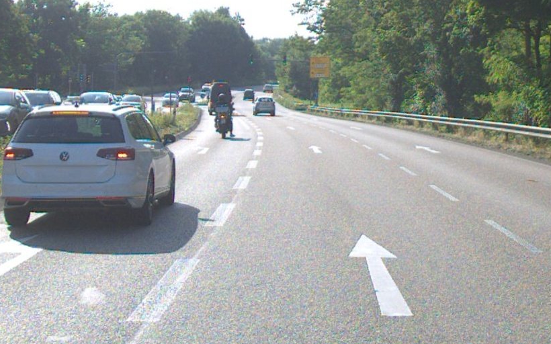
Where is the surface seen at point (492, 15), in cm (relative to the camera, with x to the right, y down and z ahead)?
(817, -562, 4020)

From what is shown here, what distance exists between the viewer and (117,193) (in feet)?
40.3

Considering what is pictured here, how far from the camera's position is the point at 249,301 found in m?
8.52

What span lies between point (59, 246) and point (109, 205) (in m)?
0.71

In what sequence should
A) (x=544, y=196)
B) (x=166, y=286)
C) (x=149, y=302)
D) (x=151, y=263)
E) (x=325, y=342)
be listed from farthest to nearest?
1. (x=544, y=196)
2. (x=151, y=263)
3. (x=166, y=286)
4. (x=149, y=302)
5. (x=325, y=342)

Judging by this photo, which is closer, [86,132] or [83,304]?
[83,304]

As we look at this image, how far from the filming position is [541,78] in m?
38.6

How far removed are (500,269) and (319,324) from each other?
2.94m

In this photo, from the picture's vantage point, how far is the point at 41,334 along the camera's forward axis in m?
7.44

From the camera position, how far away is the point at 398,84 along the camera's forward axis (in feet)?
256

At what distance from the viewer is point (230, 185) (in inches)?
803

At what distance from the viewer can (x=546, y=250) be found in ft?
37.4

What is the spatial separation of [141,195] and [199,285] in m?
3.70

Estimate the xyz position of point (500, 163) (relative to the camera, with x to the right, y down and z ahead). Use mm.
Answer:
(5487, -191, 26185)

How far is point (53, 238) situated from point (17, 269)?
7.67 ft

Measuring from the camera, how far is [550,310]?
816 cm

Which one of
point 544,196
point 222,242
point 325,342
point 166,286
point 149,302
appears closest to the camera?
point 325,342

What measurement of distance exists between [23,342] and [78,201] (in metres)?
4.96

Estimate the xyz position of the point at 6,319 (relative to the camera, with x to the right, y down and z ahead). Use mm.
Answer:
(-1911, 994, 7932)

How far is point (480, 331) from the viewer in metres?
7.37

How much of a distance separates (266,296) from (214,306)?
63 centimetres

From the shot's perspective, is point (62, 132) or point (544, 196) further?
point (544, 196)

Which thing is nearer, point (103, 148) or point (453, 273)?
point (453, 273)
